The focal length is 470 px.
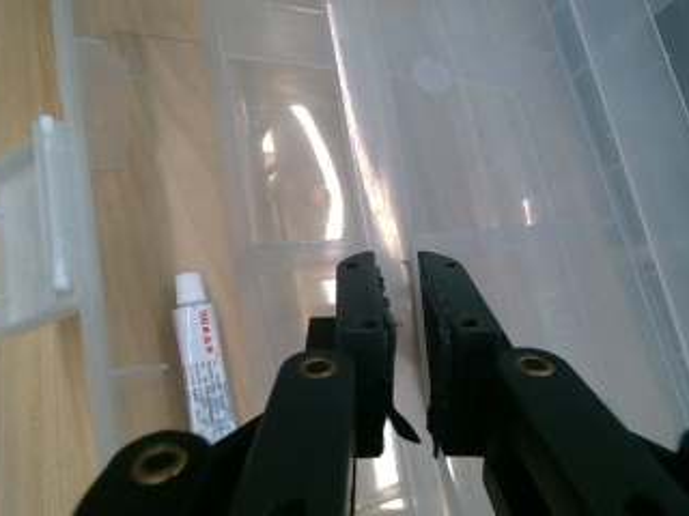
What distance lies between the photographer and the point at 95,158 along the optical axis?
260 millimetres

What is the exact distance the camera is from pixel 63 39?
173mm

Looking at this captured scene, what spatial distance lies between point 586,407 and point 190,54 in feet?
1.036

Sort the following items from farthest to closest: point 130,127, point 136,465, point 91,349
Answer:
point 130,127
point 91,349
point 136,465

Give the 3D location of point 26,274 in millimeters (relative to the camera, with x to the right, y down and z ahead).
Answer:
(-116, 6, 172)

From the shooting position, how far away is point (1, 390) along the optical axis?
0.213 metres

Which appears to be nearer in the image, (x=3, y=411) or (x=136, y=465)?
(x=136, y=465)

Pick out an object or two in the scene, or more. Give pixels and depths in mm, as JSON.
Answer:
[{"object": "small white tube", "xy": [203, 373], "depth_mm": 229}]

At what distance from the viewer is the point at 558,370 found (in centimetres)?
6.7

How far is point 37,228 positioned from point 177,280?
0.077 m

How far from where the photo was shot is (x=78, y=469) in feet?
0.707

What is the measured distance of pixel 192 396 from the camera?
0.225 meters

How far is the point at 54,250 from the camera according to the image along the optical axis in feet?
0.491

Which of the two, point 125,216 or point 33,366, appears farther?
point 125,216

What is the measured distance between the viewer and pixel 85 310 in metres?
0.149

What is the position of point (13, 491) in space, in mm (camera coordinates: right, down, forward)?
(-142, 101, 204)

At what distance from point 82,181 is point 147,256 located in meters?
0.100
